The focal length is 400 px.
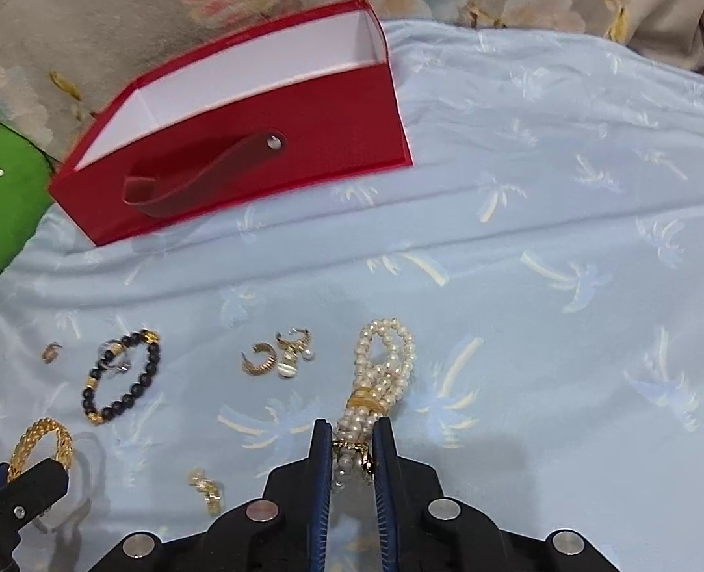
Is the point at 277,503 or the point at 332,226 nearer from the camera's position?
the point at 277,503

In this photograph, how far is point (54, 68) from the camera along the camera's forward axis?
0.400 metres

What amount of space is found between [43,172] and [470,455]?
0.698 meters

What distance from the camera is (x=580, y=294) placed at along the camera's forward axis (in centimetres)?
18.6

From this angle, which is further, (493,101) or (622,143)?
(493,101)

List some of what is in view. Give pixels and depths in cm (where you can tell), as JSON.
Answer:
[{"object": "pearl bracelet", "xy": [379, 375]}, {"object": "red box", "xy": [246, 151], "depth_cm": 28.7}]

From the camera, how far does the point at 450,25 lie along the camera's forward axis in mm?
466

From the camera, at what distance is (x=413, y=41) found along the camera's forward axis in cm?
43.7

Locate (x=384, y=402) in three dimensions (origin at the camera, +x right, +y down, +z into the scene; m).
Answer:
(0.011, 0.039, 0.133)

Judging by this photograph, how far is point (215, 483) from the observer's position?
156 millimetres

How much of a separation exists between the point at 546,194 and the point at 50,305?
0.429m

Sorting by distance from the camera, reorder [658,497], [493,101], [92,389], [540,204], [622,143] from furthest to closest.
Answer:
[493,101], [622,143], [540,204], [92,389], [658,497]

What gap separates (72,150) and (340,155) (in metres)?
0.290

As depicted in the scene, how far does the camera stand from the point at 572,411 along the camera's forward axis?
14.4cm

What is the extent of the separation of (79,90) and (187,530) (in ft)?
1.967

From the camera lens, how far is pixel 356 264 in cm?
23.2

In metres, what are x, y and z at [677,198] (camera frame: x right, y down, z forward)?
(0.242, -0.075, 0.225)

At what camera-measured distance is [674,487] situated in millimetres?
106
